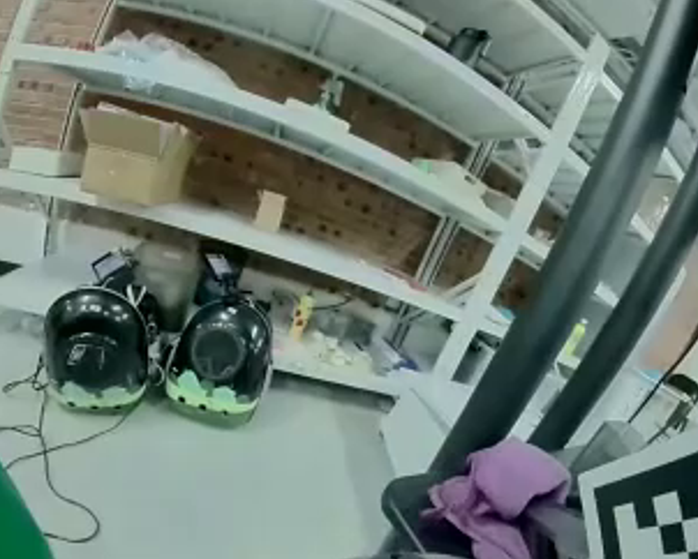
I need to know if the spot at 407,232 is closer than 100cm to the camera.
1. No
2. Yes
1
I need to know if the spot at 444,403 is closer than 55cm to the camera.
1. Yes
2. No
2
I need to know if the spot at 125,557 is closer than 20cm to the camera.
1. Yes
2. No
2
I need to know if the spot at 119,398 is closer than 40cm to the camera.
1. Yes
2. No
2
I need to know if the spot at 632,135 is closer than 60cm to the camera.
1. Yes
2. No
1
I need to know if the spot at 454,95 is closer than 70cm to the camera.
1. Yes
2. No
2
